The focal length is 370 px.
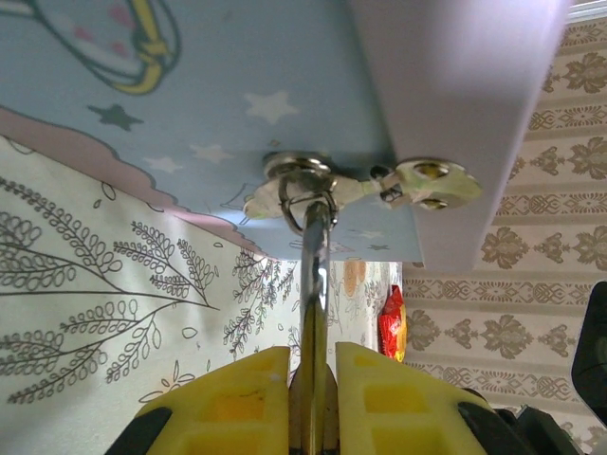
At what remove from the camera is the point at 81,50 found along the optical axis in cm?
3.9

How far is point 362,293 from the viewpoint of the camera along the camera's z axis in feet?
1.025

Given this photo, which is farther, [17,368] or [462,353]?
[462,353]

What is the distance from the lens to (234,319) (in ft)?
0.402

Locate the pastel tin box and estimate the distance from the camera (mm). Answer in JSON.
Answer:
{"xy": [190, 85], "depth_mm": 43}

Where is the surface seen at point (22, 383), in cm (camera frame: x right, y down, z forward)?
(-4.7, 2.6, 6.1)

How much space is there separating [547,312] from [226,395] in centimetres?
63.5

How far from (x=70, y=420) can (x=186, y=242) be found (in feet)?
0.154

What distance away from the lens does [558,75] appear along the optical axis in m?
0.604

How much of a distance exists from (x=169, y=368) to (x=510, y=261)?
617 millimetres

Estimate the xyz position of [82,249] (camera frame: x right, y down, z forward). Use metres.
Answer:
(-0.043, 0.004, 0.071)

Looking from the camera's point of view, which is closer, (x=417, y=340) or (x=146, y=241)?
(x=146, y=241)

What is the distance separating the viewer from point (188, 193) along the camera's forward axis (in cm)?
7.8

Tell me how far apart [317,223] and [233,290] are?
2.57 inches

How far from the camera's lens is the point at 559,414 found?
543 millimetres

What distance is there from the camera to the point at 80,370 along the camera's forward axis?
7.0 cm

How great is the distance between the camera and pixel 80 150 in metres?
0.061
